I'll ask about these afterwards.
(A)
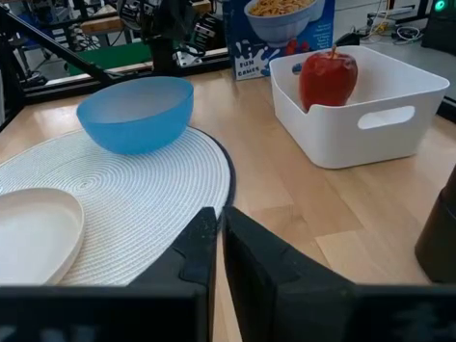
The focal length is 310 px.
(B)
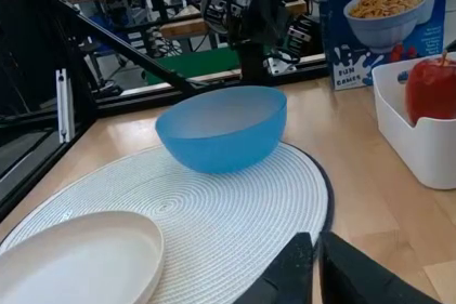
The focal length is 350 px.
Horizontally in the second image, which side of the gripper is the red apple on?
Right.
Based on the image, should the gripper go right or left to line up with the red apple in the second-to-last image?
Right.
